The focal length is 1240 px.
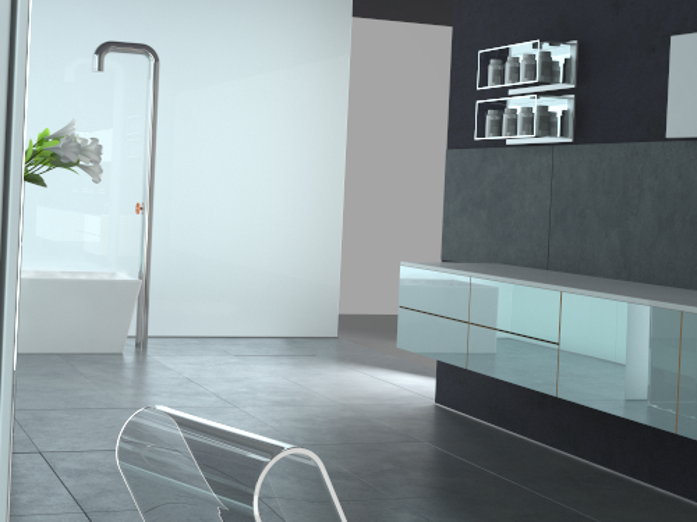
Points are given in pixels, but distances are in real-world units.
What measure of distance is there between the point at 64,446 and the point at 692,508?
3.37m

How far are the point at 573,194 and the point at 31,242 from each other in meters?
6.04

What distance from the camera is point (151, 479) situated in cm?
329

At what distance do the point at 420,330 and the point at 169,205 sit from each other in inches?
200

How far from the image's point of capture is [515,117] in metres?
7.86

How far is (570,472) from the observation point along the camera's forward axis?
23.2 feet

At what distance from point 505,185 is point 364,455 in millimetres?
2150

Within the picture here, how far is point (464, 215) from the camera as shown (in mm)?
8737

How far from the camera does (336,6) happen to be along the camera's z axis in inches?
501

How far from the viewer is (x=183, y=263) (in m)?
12.3

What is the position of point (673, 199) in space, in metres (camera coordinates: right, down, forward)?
(1.71, -0.33, 6.65)

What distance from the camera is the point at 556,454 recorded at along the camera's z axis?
755 centimetres

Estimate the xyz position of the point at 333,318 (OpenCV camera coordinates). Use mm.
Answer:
(-158, 594, 12954)

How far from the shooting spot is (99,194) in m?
11.9

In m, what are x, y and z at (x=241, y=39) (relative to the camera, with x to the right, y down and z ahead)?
(-1.08, -2.24, 12.35)

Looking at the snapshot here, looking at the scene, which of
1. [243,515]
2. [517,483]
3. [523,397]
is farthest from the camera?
[523,397]

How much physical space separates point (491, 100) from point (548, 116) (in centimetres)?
56

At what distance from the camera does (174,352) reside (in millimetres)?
11132

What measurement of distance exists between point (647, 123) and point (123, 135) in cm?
637

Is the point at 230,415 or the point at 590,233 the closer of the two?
the point at 590,233

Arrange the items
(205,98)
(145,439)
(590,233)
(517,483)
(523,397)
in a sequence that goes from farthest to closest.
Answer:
(205,98) → (523,397) → (590,233) → (517,483) → (145,439)

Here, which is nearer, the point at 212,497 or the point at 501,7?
the point at 212,497

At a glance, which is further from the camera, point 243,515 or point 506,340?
point 506,340
